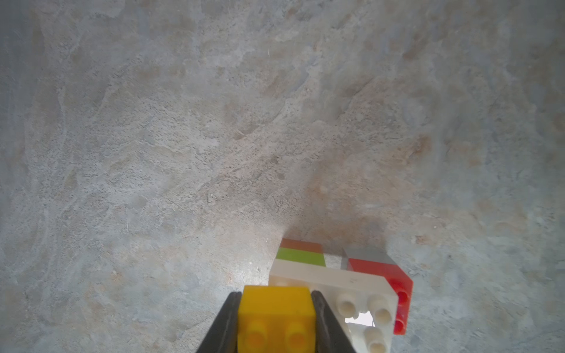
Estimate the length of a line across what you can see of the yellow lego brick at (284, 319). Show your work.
Actual size ≈ 2.8 cm
Endpoints: (238, 319), (315, 320)
Apparent size = √((315 − 238)² + (320 − 319)²) = 77 px
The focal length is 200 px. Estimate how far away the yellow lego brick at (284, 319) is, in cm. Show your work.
Distance = focal length × actual size ÷ apparent size = 200 × 2.8 ÷ 77 = 7.3 cm
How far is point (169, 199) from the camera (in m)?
0.179
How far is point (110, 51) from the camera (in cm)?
17.8
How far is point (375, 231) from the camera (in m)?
0.150
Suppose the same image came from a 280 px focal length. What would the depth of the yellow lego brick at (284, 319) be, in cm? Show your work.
Distance = focal length × actual size ÷ apparent size = 280 × 2.8 ÷ 77 = 10.2 cm
